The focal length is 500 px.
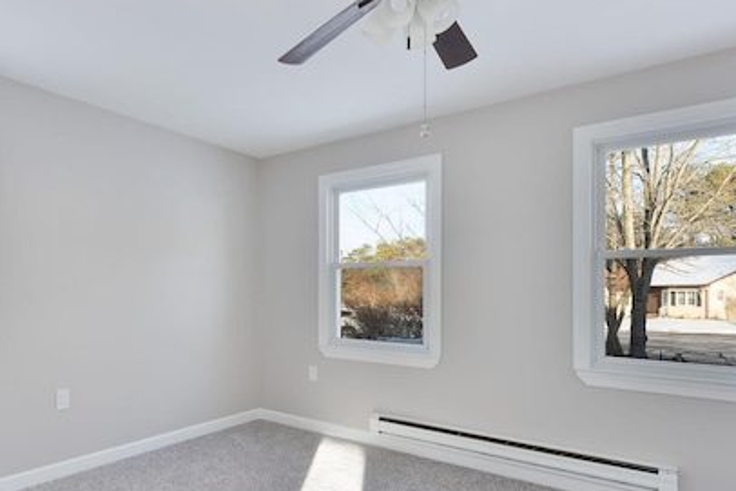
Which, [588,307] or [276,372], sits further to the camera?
[276,372]

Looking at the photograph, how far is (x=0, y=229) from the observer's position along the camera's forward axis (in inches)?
99.4

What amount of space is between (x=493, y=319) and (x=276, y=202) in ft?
6.77

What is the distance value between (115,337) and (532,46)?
2.97 meters

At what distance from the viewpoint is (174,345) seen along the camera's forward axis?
351cm

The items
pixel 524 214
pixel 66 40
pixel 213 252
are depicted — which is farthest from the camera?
pixel 213 252

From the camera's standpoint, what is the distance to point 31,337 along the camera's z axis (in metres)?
2.63

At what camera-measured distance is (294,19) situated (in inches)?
89.5

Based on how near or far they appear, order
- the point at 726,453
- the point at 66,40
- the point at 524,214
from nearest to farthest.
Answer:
the point at 66,40 < the point at 726,453 < the point at 524,214

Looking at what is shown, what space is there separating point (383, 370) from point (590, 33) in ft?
7.78

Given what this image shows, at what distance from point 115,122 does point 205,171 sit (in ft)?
2.73

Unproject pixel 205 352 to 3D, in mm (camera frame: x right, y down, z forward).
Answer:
(-1313, 861, 3766)

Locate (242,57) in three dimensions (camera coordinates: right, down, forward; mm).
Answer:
(-665, -961, 2565)

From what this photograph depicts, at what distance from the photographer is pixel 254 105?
10.5 feet

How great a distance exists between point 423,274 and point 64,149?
8.29ft

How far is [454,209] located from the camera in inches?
138

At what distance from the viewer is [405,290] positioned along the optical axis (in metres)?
3.74

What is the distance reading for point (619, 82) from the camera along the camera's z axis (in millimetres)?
3093

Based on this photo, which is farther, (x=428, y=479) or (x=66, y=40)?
(x=428, y=479)

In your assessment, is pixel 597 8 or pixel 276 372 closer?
pixel 597 8

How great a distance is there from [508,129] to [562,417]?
5.87 ft

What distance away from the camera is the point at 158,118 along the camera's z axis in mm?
3358

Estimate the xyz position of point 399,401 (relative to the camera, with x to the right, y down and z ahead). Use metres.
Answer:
(0.21, 1.14, 3.59)
